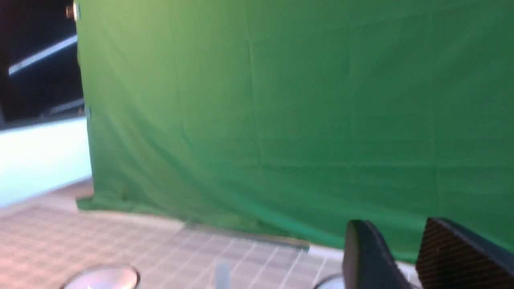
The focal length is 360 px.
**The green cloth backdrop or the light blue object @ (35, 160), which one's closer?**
the green cloth backdrop

